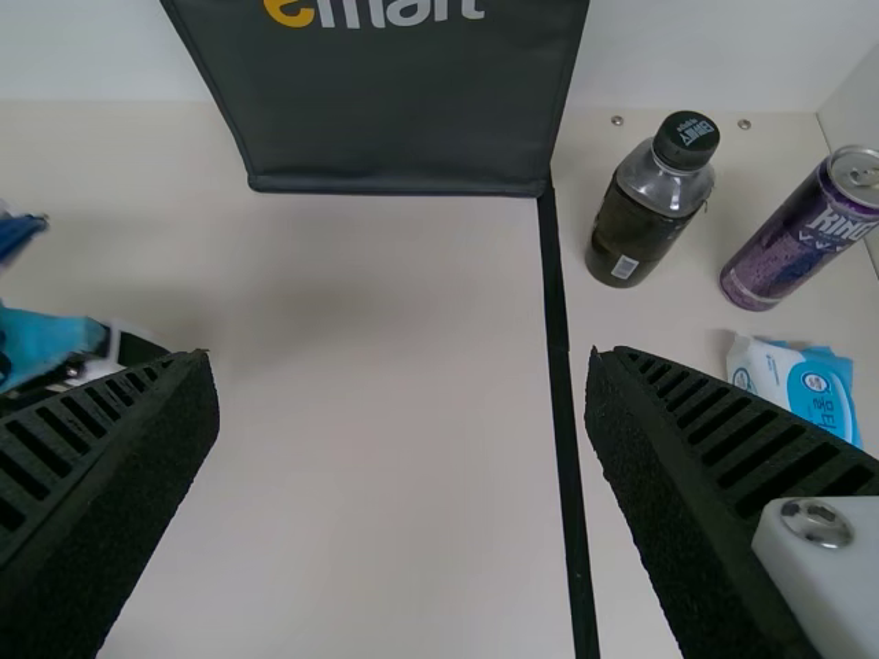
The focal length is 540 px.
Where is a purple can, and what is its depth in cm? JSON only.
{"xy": [809, 227], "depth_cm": 39.2}
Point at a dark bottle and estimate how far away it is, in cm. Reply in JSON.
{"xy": [651, 205], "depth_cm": 39.8}
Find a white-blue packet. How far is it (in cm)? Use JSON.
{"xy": [795, 385], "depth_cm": 40.4}
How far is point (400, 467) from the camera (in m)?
0.431
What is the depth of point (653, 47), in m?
0.537
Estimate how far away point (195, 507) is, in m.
0.417
